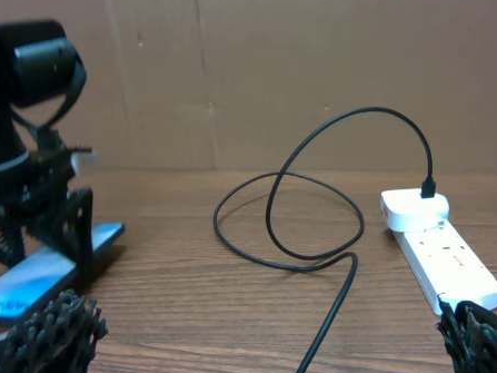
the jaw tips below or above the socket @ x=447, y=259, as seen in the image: below
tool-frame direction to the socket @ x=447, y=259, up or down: down
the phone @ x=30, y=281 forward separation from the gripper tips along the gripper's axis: 195 mm
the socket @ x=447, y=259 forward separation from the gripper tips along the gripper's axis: 220 mm
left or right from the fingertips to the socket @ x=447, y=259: right
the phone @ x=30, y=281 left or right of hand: left
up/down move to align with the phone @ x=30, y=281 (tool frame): down 150 mm
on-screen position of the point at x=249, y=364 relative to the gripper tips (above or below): below
